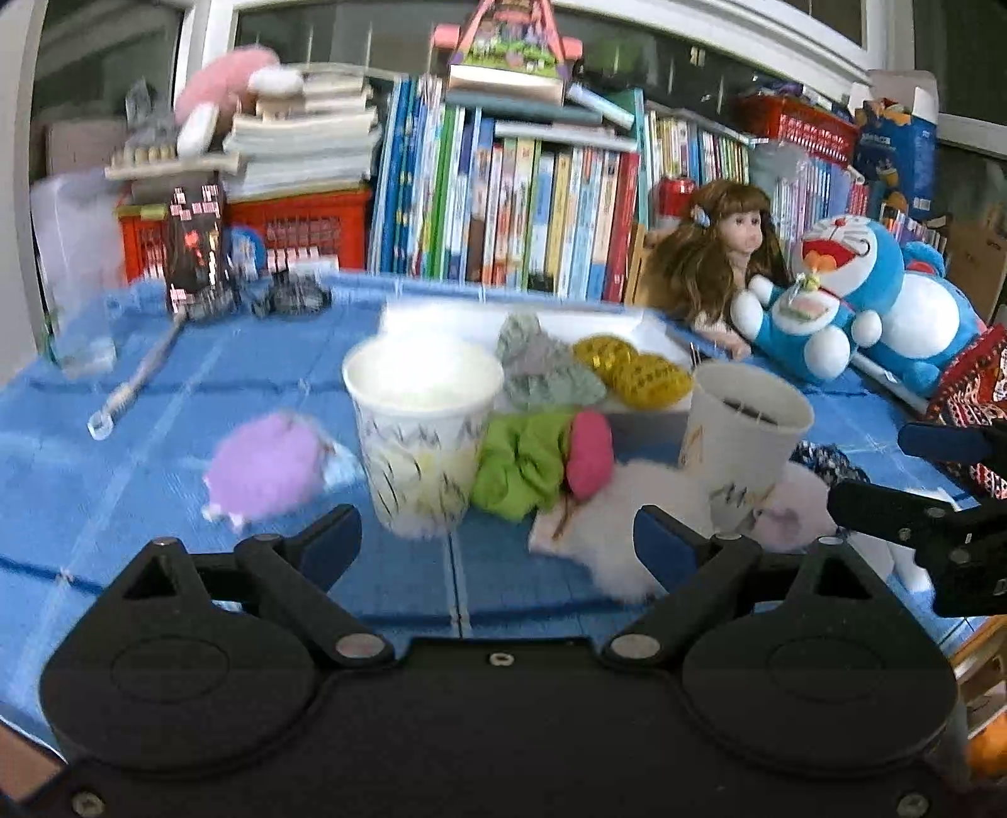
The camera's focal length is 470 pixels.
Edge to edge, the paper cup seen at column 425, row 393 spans 5.8 cm.
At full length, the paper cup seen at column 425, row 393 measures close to 10.2 cm.
